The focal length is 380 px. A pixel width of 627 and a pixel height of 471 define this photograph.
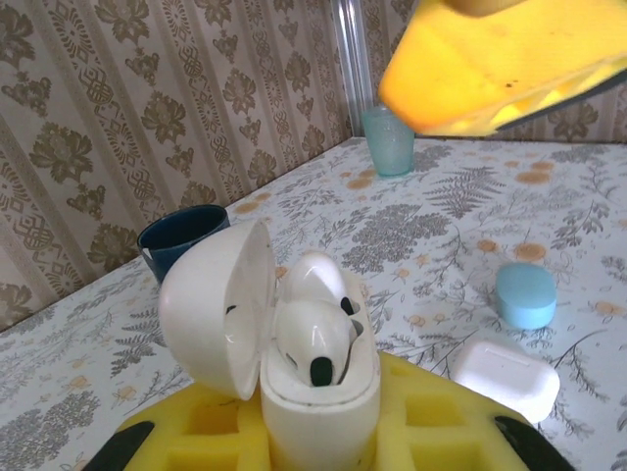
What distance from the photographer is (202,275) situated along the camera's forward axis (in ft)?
0.200

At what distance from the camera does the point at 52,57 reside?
0.437 m

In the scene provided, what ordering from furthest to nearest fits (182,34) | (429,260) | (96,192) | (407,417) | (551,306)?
(182,34) → (96,192) → (429,260) → (551,306) → (407,417)

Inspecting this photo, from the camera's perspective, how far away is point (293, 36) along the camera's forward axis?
688mm

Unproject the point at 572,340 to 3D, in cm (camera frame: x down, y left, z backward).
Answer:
(7.4, -18.2, -26.9)

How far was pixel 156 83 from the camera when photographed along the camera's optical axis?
0.528 m

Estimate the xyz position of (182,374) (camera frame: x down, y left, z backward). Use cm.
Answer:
(11.6, 11.3, -31.9)

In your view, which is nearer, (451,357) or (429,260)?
(451,357)

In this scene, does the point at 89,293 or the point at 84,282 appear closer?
the point at 89,293

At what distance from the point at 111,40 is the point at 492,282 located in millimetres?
525

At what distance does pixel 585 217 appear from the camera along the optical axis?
395 millimetres

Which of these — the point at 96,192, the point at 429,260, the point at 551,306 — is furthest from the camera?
the point at 96,192

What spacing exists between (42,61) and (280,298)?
0.511 meters

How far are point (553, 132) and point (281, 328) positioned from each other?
71.0 cm

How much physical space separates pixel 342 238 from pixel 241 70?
1.162ft

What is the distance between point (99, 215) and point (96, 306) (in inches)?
5.13

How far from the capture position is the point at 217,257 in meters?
0.066

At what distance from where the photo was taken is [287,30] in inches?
26.62

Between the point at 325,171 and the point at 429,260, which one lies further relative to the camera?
the point at 325,171

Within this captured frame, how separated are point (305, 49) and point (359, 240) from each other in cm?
44.9

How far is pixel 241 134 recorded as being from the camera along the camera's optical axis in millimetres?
645

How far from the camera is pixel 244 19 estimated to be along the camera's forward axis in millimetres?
609

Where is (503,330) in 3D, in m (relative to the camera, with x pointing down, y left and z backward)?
(0.072, -0.143, -0.290)
